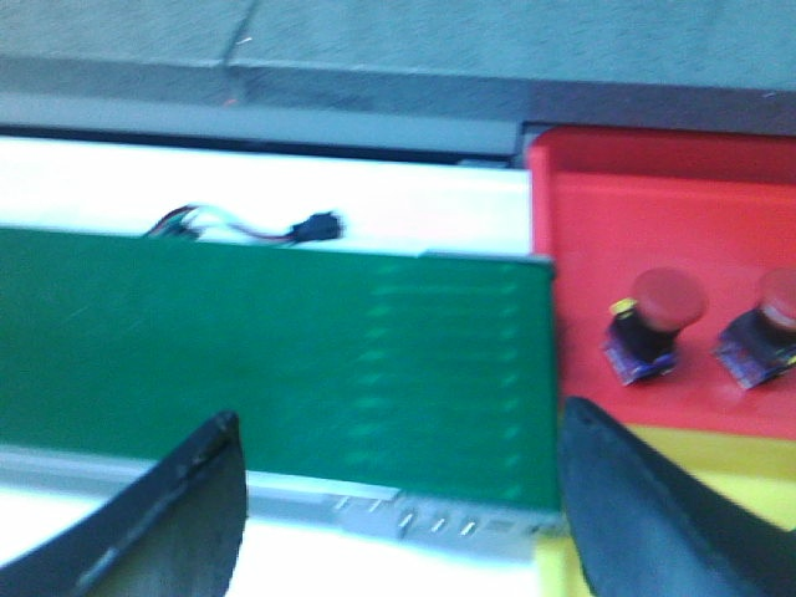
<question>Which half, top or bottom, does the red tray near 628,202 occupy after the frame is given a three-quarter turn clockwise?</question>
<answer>top</answer>
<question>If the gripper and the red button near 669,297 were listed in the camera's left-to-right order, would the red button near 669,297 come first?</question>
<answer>no</answer>
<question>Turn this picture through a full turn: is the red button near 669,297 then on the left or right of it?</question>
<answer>right</answer>
